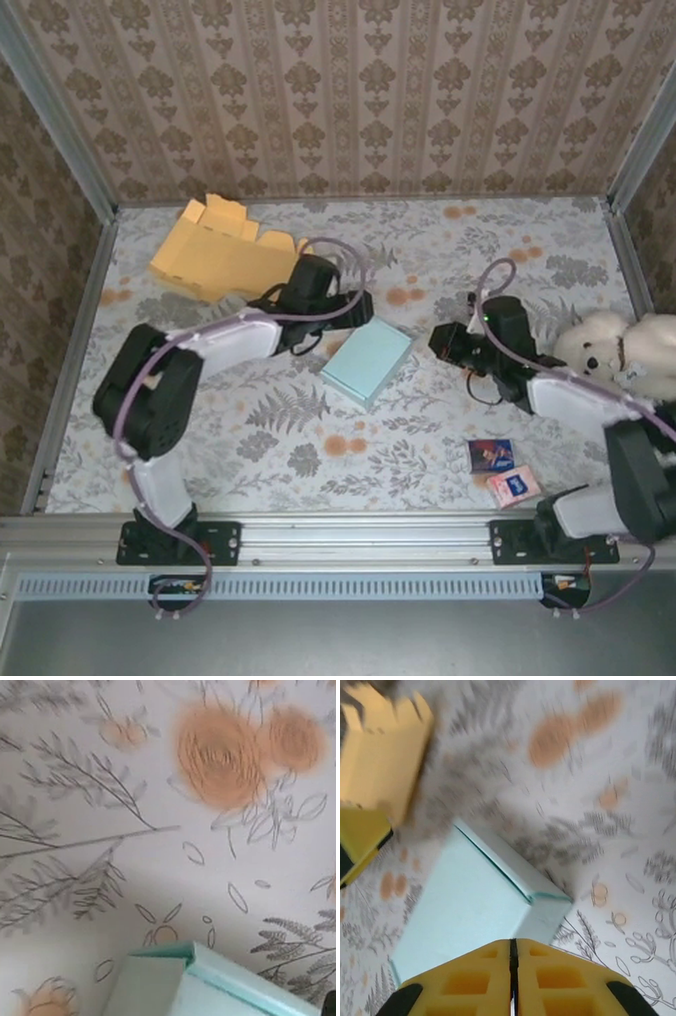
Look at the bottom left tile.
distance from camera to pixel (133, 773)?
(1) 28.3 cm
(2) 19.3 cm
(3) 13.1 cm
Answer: 2
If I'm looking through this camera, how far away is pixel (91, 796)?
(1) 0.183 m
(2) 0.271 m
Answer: 1
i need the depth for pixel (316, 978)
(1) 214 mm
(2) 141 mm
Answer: 1
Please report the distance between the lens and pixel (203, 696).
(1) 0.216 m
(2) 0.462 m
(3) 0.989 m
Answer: 1
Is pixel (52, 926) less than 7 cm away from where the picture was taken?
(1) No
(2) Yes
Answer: 1
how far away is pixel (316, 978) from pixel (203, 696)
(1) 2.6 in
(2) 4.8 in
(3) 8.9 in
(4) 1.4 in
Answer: 2
